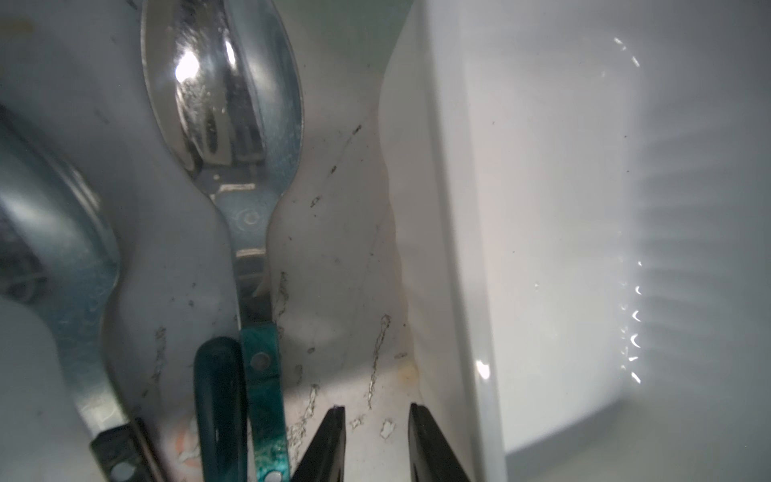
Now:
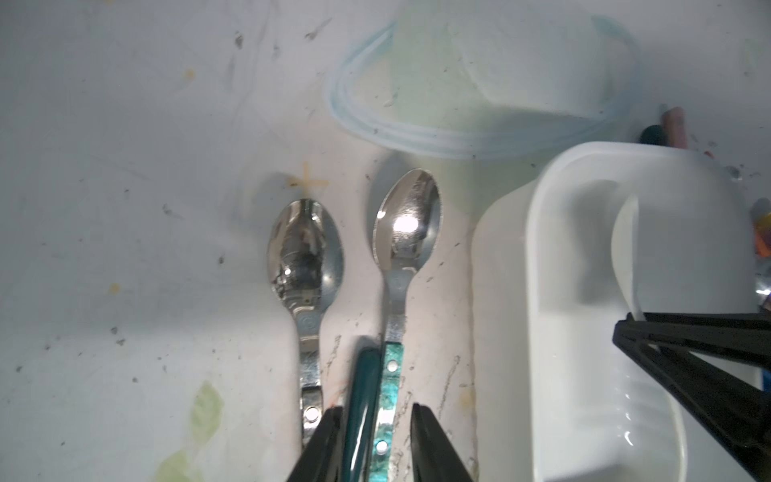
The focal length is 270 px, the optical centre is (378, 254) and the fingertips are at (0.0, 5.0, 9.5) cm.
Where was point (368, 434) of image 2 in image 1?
[243, 469]
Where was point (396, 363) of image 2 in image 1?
[268, 356]
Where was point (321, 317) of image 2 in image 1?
[116, 304]
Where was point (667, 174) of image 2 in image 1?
out of view
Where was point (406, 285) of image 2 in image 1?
[261, 221]
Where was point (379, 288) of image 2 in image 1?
[217, 232]
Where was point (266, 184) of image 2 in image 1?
out of view
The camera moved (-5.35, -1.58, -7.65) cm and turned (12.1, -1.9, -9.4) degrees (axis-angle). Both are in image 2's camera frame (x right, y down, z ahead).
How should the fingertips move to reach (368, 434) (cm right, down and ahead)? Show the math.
In image 1: (243, 469)
Lens distortion: small
Without the rotation = (243, 469) rotated by (-12.1, 1.9, 9.4) degrees = (182, 544)
Parallax in x = 182 - 368 = -186 px
Pixels from centre = 182 - 378 = -196 px
Depth = (focal length · move right - pixels from centre · move ahead) / parallax = (270 · (-5.35) - (-196) · (-7.65)) / (-186) = (-1444.5 - 1499.4) / (-186) = -2943.9 / (-186) = 15.8 cm
Right of the camera ≈ -0.6 cm
Down from the camera ≈ 9.8 cm
From the fingertips = (right, down, depth) - fingertips = (-0.6, 9.8, 15.8) - (0.0, 5.0, 9.5) = (-0.6, 4.8, 6.3) cm
Between the fingers? no
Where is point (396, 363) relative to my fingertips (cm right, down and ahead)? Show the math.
In image 1: (268, 356)
Lens distortion: small
Without the rotation = (268, 356) rotated by (-12.1, 1.9, 9.4) degrees = (246, 404)
Parallax in x = 246 - 396 = -150 px
Pixels from centre = 246 - 378 = -132 px
Depth = (focal length · move right - pixels from centre · move ahead) / parallax = (270 · (-5.35) - (-132) · (-7.65)) / (-150) = (-1444.5 - 1009.8) / (-150) = -2454.3 / (-150) = 16.4 cm
Right of the camera ≈ 1.1 cm
Down from the camera ≈ 6.1 cm
From the fingertips = (right, down, depth) - fingertips = (1.1, 6.1, 16.4) - (0.0, 5.0, 9.5) = (1.1, 1.1, 6.9) cm
Between the fingers? no
